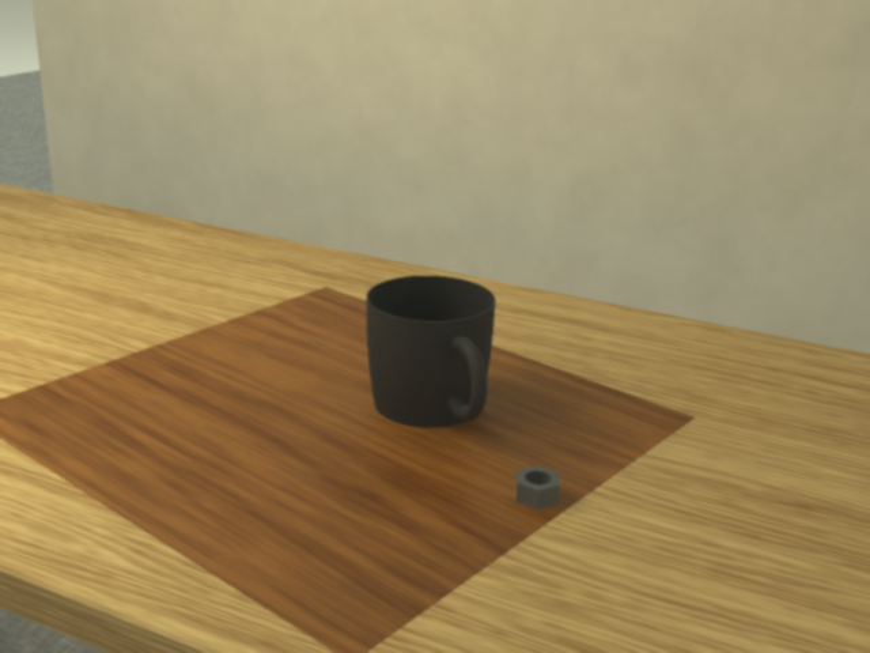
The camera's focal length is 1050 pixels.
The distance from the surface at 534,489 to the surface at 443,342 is 121mm.
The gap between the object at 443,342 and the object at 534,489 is 51mm.
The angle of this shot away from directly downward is 67 deg.
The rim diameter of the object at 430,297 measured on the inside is 87mm.
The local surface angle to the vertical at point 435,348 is 1 deg.
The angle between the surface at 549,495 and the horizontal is 89 deg.
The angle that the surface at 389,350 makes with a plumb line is 2 deg.
